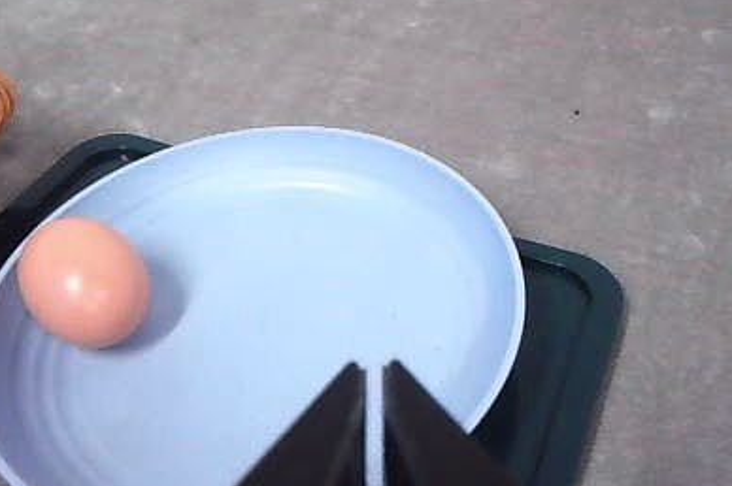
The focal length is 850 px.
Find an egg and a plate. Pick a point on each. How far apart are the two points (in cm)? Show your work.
Egg: pixel (83, 277), depth ≈ 30.3 cm
Plate: pixel (306, 251), depth ≈ 35.6 cm
Gap across the image ≈ 7.5 cm
Depth gap = 35.6 - 30.3 = 5.3 cm
Total distance = sqrt(gap across the image^2 + depth gap^2) = sqrt(7.5^2 + 5.3^2) = 9.2 cm
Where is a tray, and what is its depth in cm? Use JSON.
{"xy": [536, 428], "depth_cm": 29.5}
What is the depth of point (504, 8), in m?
0.52
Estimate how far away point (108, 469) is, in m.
0.28
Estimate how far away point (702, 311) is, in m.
0.34
